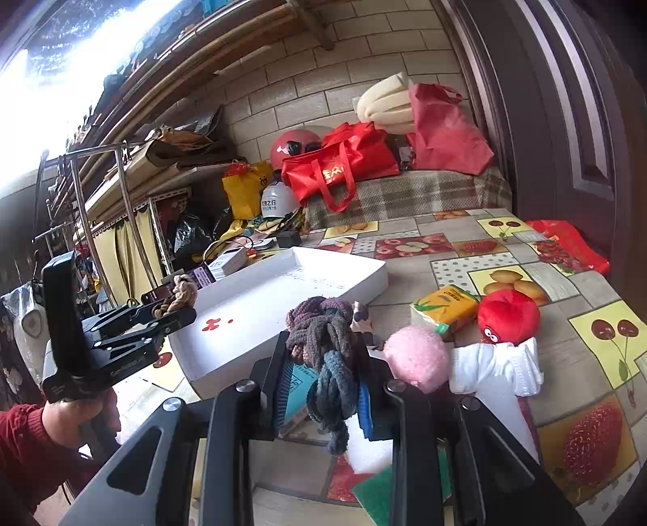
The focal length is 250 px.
Query: How much distance lies between the surface at x=263, y=222 and the surface at x=111, y=270, point to point? I need it in centimetres. A rough figure will do. Format: JSON
Result: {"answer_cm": 121}
Query: Which is closest to the camera between the surface at x=235, y=107 and the surface at x=111, y=270? Format: JSON
Result: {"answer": "surface at x=235, y=107"}
Query: Is the surface at x=468, y=131 farther from the camera than the surface at x=113, y=263? Format: JSON
Result: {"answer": false}
Query: The surface at x=263, y=222 — depth? I need it in centimetres. A rough figure will do. Format: JSON
Result: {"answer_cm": 106}
Query: Now determine: the surface at x=224, y=212 or the surface at x=480, y=289, which is farther from the camera? Format: JSON
Result: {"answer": "surface at x=224, y=212"}
Query: how far away is the surface at x=480, y=289 from the surface at x=235, y=107
I need it in centimetres. A rough figure will do. Format: JSON
Result: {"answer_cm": 141}
